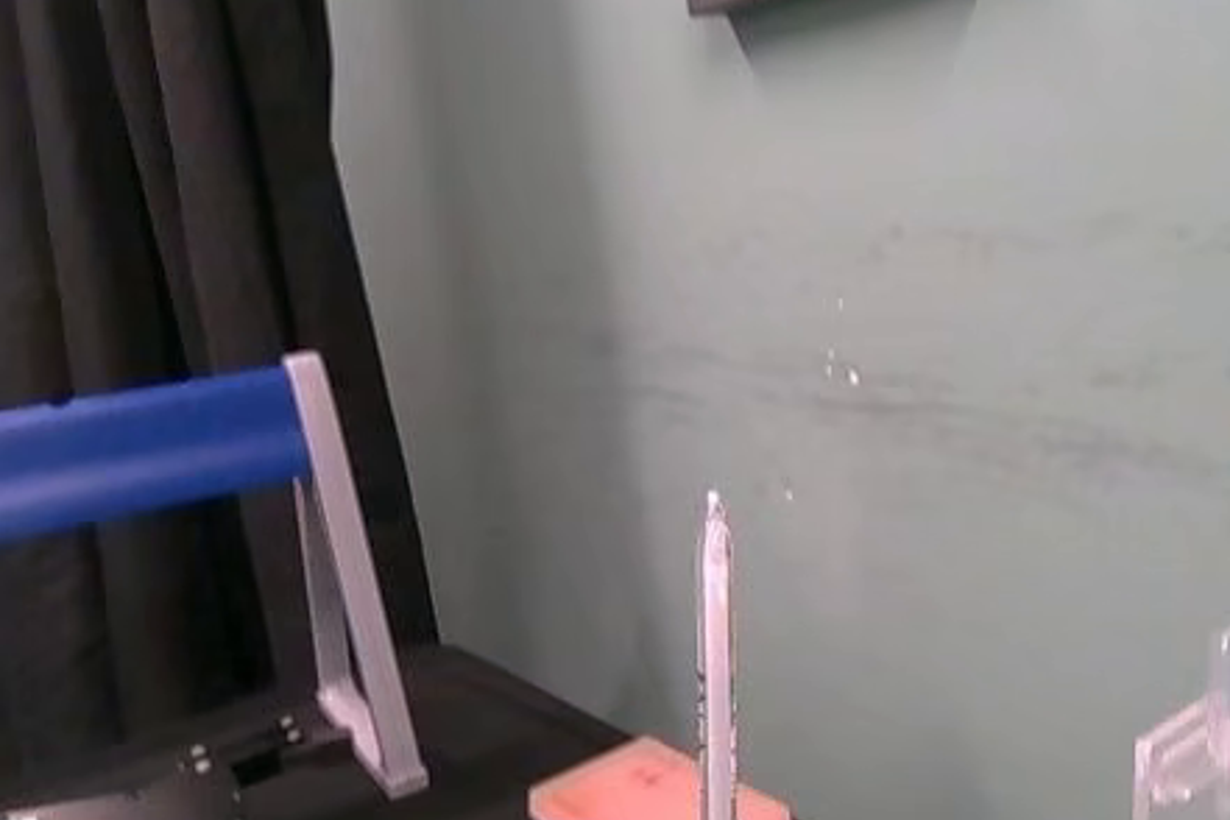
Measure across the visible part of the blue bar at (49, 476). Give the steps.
Physical size ≈ 7.2 cm
Edges: (37, 406), (59, 532)
Apparent size = sqrt((59 - 37)^2 + (532 - 406)^2) = 128 px
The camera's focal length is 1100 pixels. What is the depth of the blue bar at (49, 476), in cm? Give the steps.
Distance from the camera = focal length * physical size / apparent size = 1100 * 7.2 / 128 = 61.9 cm
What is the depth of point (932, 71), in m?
0.75
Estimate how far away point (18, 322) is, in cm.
112.2
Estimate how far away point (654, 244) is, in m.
1.03
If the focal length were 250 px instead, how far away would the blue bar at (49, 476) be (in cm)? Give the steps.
Distance from the camera = focal length * physical size / apparent size = 250 * 7.2 / 128 = 14.1 cm
